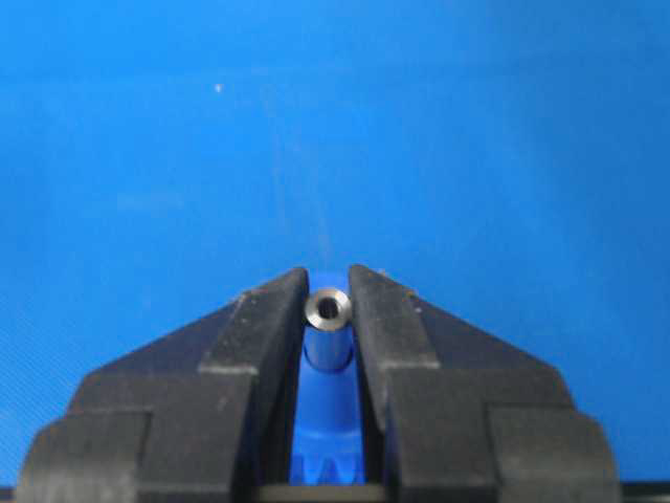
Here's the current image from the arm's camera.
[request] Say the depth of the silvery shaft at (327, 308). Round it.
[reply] Approx. 15 centimeters.
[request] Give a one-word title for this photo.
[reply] Gripping
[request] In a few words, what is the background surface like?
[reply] A plain, bright blue surface
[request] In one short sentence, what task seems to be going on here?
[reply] A gripper is holding a small metal cylinder with a hole in its end.
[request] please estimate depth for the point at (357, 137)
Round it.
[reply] Approx. 28 centimeters.
